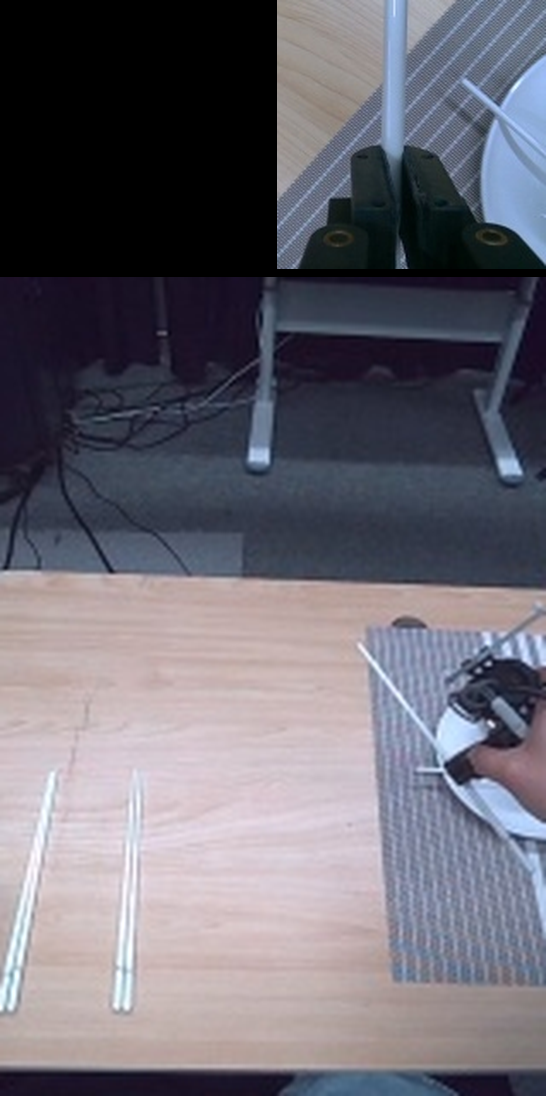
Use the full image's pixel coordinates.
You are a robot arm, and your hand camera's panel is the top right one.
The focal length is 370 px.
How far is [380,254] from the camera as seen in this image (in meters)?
0.073

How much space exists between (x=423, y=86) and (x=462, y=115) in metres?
0.033

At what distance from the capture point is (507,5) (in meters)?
0.271

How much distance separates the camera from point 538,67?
0.250 m

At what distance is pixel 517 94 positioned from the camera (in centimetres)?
24.7

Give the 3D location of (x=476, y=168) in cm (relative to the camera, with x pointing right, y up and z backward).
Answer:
(4.3, -2.3, -25.7)

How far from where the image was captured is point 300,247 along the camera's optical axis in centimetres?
23.8

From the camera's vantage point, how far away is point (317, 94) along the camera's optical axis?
0.250 meters

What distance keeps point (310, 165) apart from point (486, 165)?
0.114 m

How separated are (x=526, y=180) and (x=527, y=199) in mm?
12

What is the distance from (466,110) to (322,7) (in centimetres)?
12.2

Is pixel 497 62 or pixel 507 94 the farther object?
pixel 497 62

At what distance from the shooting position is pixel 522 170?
0.832 feet

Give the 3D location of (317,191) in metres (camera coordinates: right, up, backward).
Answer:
(-0.063, -0.038, -0.243)

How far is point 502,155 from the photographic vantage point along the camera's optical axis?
0.812ft
